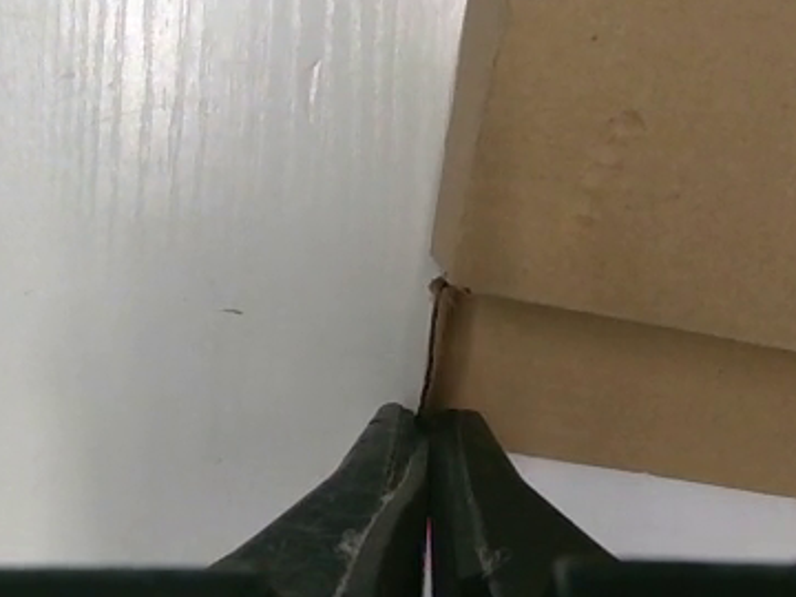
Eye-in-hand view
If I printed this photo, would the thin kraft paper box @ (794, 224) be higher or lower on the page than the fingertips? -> higher
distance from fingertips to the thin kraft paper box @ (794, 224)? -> about 2.6 inches
